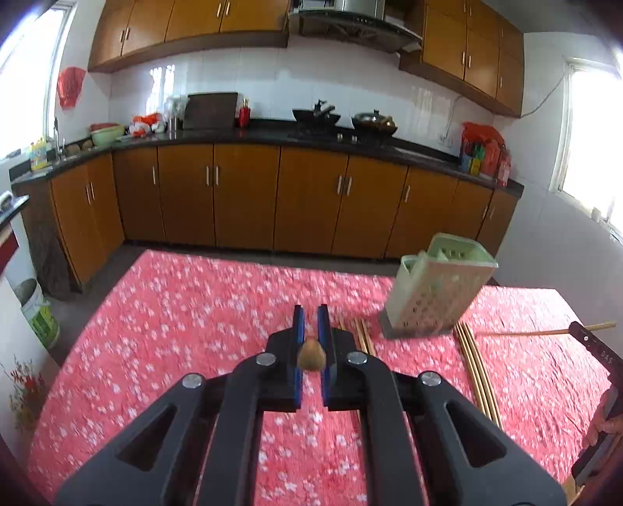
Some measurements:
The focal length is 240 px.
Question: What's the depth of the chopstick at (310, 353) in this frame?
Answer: Depth: 8 cm.

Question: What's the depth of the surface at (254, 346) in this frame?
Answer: Depth: 28 cm.

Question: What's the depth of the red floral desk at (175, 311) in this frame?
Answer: Depth: 30 cm.

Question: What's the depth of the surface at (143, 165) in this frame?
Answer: Depth: 115 cm.

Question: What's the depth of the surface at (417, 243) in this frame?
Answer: Depth: 160 cm.

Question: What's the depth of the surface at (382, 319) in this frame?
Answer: Depth: 34 cm.

